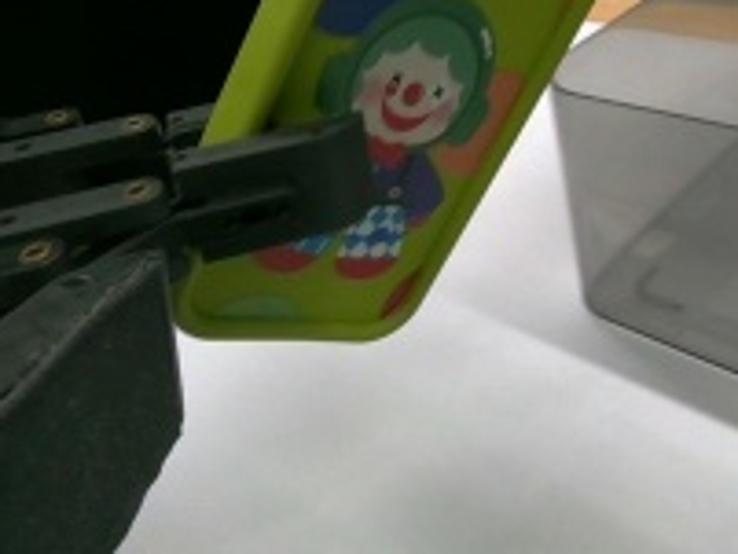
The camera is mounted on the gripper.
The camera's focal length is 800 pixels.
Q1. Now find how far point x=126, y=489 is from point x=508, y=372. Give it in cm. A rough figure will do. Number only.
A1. 22

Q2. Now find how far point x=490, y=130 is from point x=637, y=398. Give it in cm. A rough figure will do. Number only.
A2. 12

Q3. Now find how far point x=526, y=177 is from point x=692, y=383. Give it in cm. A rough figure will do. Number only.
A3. 16

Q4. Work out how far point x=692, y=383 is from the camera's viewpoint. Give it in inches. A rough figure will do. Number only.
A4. 10

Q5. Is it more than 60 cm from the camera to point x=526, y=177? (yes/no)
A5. No.

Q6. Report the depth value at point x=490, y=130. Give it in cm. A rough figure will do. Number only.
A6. 20

